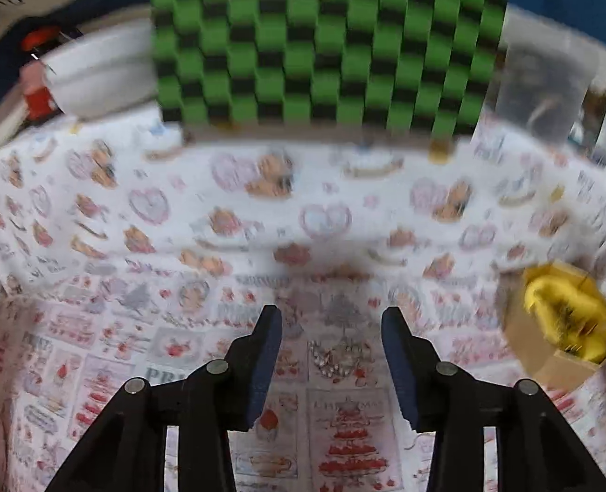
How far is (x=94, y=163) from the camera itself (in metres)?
0.166

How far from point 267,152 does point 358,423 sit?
0.175 metres

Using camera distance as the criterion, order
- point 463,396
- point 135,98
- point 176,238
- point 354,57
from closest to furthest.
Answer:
point 463,396
point 354,57
point 135,98
point 176,238

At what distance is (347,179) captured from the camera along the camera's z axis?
0.177 metres

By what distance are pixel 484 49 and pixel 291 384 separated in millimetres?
224

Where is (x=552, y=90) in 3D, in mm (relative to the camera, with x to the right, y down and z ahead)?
(193, -123, 135)

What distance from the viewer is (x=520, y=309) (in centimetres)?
17.8

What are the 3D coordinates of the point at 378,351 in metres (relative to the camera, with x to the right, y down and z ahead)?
(0.053, 0.076, 0.190)

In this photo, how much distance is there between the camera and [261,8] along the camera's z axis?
9.2cm

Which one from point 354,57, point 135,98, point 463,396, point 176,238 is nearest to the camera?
point 463,396

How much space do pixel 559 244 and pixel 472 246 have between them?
12.6 cm

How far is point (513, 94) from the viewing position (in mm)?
166

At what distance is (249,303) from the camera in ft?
0.711

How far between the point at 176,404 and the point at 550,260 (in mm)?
355

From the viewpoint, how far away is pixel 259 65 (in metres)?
0.112

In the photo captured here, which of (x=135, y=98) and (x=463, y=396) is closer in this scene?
(x=463, y=396)

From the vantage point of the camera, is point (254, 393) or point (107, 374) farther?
point (107, 374)

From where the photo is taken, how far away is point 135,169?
0.556ft

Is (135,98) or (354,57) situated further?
(135,98)

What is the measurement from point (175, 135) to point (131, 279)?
5.78 inches

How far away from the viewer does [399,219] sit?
0.198 meters

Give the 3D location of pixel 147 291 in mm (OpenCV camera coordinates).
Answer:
(-137, 40, 222)

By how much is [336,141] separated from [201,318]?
15.8 centimetres
